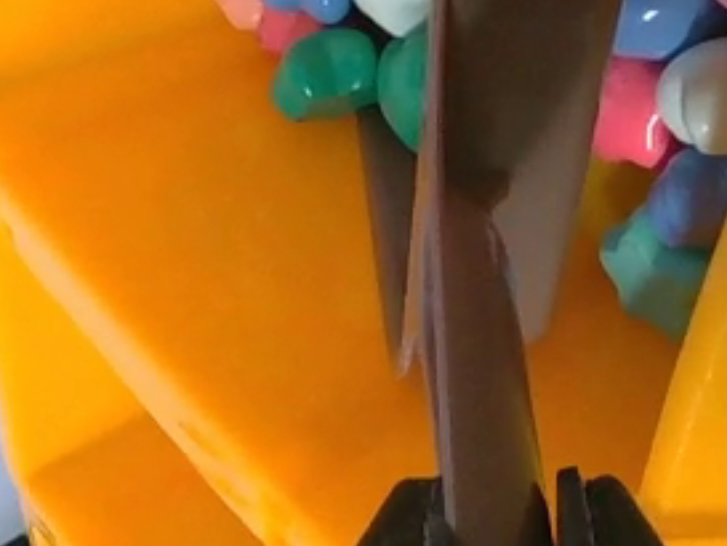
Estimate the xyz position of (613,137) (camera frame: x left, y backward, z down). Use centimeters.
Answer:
(-3.8, -15.3, -2.0)

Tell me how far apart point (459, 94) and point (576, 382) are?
62 mm

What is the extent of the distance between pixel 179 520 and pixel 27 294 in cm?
7.9

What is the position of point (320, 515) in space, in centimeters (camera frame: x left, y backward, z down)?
(0.5, -15.3, 3.4)

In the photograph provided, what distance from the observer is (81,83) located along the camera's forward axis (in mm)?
219

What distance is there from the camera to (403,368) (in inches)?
6.39

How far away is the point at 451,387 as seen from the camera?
0.096 metres

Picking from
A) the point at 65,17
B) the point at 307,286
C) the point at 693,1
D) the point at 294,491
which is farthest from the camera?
the point at 65,17

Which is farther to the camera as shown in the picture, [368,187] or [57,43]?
[57,43]

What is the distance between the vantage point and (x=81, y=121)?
21.3 centimetres

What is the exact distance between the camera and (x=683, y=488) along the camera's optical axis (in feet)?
0.419

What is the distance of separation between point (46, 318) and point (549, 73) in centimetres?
17.2

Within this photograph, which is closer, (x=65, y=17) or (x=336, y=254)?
(x=336, y=254)

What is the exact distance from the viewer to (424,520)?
8.4 centimetres

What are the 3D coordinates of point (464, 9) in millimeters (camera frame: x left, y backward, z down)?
(-11, -109, -28)

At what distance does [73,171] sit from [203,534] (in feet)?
0.396

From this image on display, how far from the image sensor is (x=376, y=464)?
158 mm

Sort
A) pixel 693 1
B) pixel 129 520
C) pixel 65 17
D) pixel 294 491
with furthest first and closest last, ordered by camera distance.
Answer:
pixel 129 520
pixel 65 17
pixel 294 491
pixel 693 1

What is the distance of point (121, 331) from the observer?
0.178 m

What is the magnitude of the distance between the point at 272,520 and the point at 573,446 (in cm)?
4.5

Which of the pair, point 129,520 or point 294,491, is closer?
point 294,491

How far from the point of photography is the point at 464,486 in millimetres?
87

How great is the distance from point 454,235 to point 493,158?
0.044 feet
